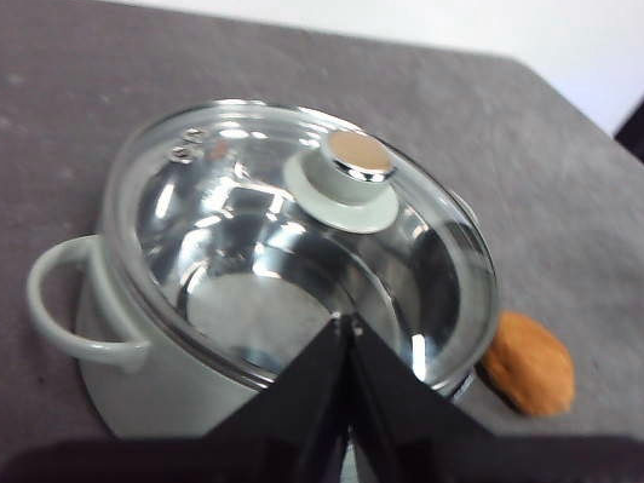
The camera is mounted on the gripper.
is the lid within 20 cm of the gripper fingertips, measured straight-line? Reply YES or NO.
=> NO
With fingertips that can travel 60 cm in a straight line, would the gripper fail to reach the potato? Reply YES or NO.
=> NO
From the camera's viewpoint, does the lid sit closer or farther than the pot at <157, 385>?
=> Farther
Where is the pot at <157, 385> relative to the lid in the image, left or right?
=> Left
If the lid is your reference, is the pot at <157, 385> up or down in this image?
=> Down
